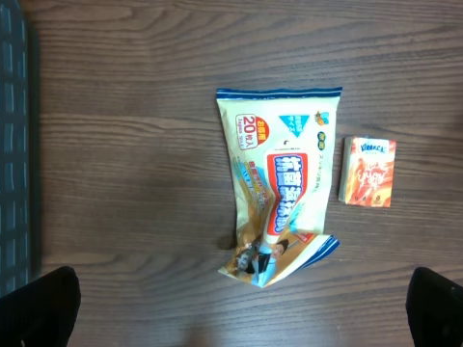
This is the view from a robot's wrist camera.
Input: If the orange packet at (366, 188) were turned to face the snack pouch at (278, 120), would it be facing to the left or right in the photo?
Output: left
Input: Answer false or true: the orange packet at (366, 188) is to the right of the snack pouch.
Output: true
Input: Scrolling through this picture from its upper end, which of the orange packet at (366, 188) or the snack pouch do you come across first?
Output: the snack pouch
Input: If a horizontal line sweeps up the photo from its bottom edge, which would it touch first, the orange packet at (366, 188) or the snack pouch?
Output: the orange packet
